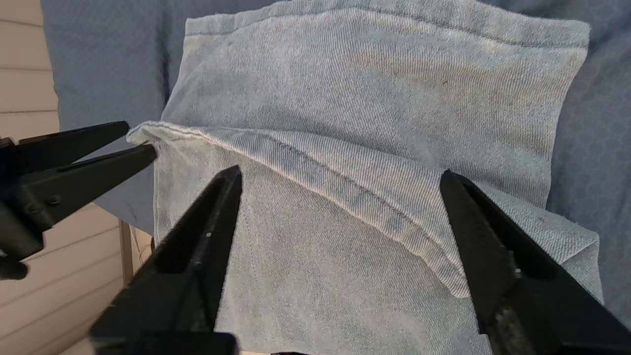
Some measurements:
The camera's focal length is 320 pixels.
In this image, the depth of point (402, 190) is roughly 17.1 centimeters.
The range from the camera to point (387, 24) is 17.8 centimeters.
In this image, the depth of point (354, 252) is roughly 20.3 centimeters.
From the viewpoint of this photo, point (122, 273) is 144.7 centimeters away.
In this photo, of point (127, 89) and point (275, 288), the one closer to the camera is point (275, 288).
The picture puts point (380, 274) at a depth of 20.1 centimeters.
